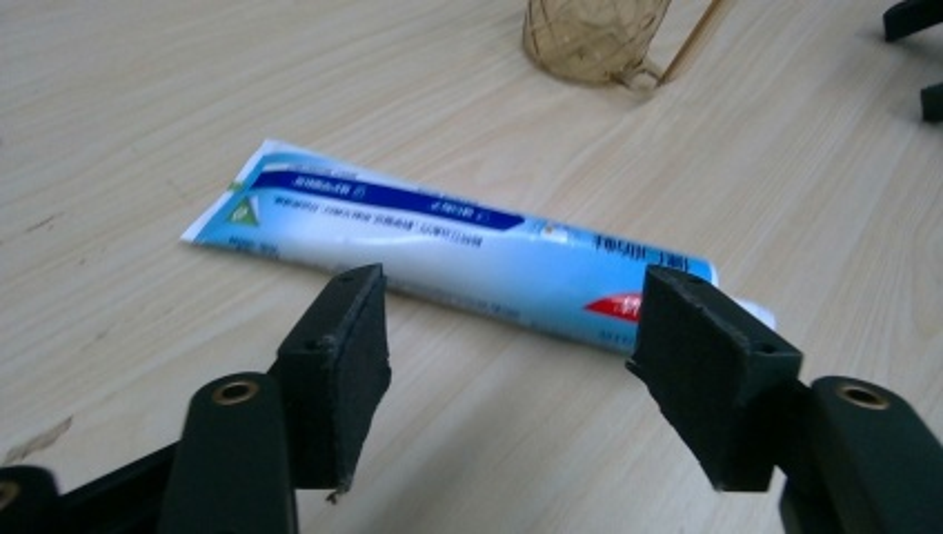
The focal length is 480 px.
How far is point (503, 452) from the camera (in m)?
0.153
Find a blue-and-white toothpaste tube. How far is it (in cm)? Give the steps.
Position in the image: (548, 274)
Edges: (438, 300), (463, 201)
Span in pixels = √((463 - 438)² + (300 - 201)²) = 102 px
Actual span ≈ 3.6 cm
Distance from the camera = focal length × actual span / span in pixels = 480 × 3.6 / 102 = 16.9 cm
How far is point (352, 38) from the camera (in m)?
0.269
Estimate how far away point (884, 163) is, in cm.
26.7
